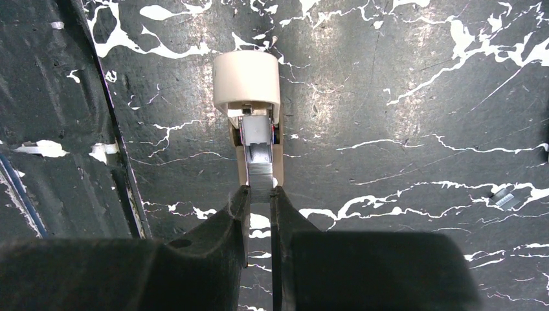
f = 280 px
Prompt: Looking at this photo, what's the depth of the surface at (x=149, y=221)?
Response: 19.7 cm

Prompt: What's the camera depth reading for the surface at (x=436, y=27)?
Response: 14.2 cm

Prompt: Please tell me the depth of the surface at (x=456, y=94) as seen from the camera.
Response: 15.8 cm

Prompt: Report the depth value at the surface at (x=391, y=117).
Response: 16.4 cm

